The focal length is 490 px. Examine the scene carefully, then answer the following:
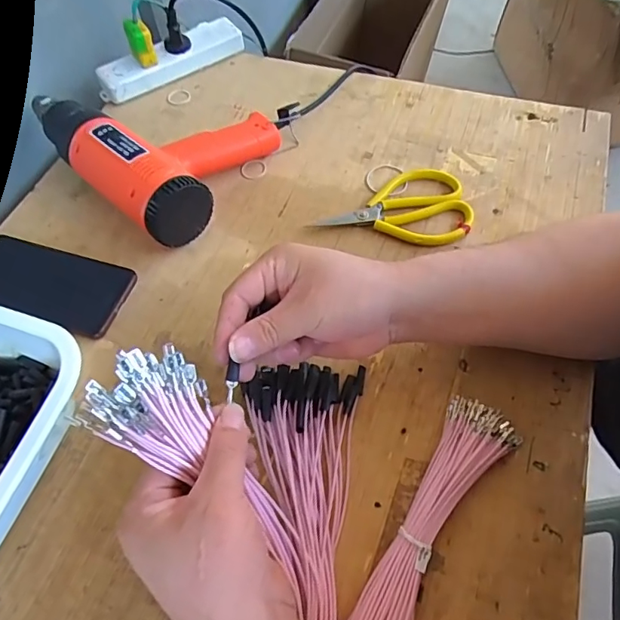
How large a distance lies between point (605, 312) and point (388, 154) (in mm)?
289

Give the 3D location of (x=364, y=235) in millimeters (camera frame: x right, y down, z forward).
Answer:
(56, -75, 497)

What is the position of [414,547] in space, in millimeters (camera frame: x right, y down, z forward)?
(70, 158, 326)

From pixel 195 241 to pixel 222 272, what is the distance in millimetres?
49

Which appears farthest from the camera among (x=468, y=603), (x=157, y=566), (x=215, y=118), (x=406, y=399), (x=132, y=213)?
(x=215, y=118)

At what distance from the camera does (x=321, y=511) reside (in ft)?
1.16

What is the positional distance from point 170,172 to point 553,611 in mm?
456

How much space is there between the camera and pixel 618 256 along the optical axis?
36.8cm

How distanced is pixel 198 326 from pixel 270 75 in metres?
0.39

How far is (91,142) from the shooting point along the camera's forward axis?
0.48 meters

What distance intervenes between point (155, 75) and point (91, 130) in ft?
0.60

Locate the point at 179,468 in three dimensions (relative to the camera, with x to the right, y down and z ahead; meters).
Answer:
(-0.077, 0.094, 0.289)

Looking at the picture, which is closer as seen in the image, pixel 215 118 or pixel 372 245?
pixel 372 245

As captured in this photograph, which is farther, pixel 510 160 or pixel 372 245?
pixel 510 160

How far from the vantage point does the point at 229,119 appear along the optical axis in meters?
0.61

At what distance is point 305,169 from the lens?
1.798ft

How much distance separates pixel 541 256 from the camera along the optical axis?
1.210ft

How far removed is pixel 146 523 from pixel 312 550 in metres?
0.12

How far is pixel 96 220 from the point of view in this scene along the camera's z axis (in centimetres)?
52.5

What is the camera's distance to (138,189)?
447mm

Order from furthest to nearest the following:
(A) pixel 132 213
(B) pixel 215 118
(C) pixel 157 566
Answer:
(B) pixel 215 118 > (A) pixel 132 213 > (C) pixel 157 566

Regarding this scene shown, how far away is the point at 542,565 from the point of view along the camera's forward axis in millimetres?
338

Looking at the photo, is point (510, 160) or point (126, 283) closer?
point (126, 283)
